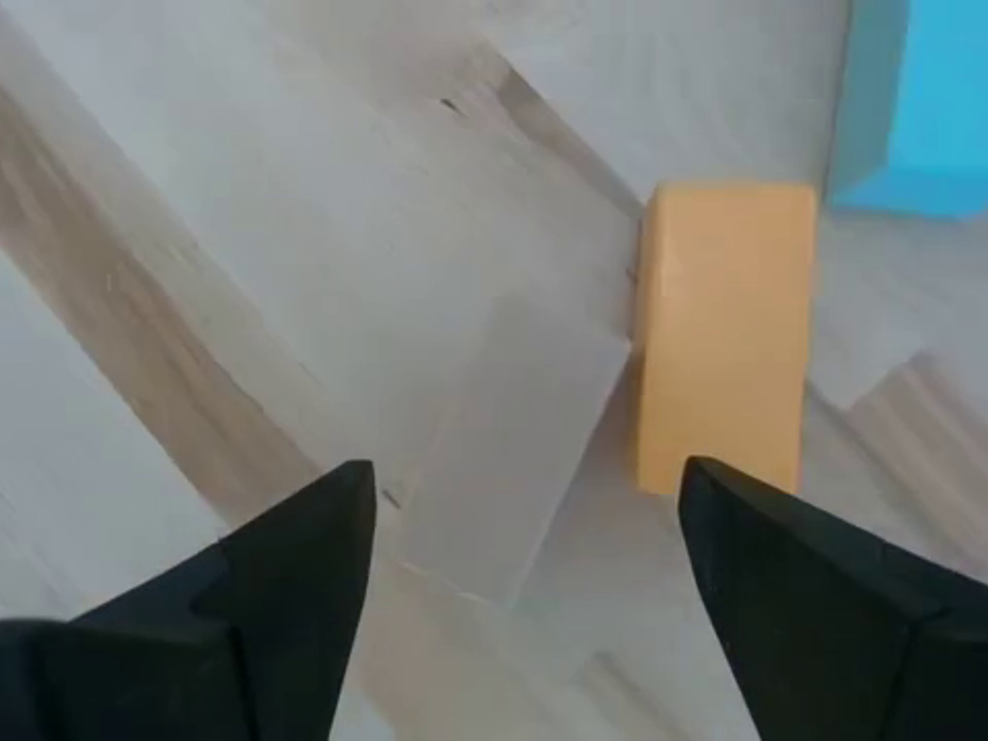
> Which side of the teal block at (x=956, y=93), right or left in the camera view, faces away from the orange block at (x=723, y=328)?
right
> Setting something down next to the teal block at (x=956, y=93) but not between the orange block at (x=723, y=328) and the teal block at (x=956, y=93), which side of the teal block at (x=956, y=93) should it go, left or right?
right
